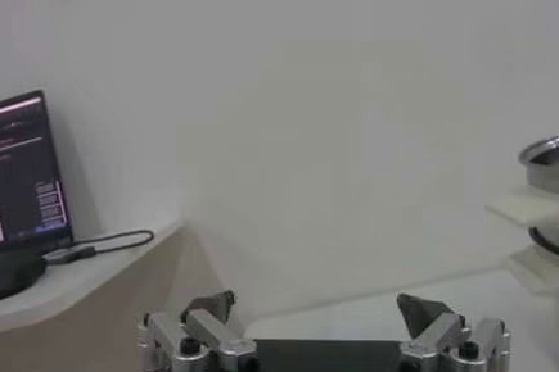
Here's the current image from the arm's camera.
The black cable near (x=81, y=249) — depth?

560mm

